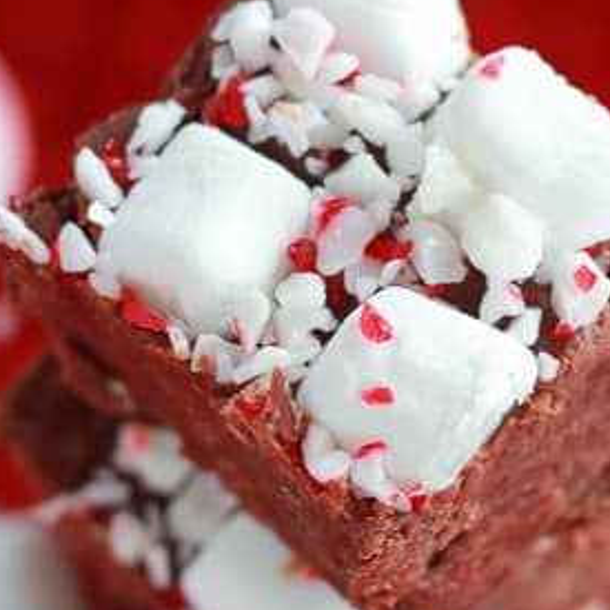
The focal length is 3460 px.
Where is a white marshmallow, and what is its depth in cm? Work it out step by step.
Location: (420, 382)
Edge pixels: (302, 384), (531, 389)
Span in the image = √((531 - 302)² + (389 - 384)²) = 229 px
True span ≈ 1.3 cm
Depth = focal length · true span / span in the image = 3460 · 1.3 / 229 = 19.6 cm
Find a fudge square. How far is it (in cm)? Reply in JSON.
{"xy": [375, 278], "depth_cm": 19.6}
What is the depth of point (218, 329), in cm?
19.6
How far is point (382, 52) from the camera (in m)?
0.201
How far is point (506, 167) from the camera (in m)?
0.194
